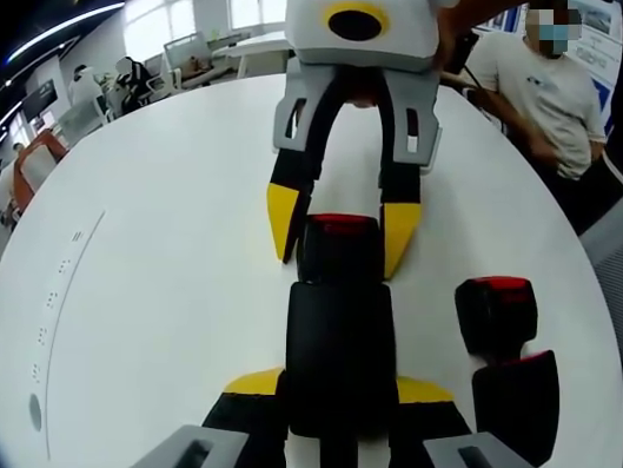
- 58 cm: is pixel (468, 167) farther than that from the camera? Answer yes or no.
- No
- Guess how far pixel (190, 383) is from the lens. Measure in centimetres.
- 11.4 cm
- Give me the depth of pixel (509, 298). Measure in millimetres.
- 107 mm
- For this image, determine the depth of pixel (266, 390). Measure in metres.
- 0.084 m
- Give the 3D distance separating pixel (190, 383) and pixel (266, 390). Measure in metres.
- 0.065 m
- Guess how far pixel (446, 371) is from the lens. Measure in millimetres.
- 112 mm
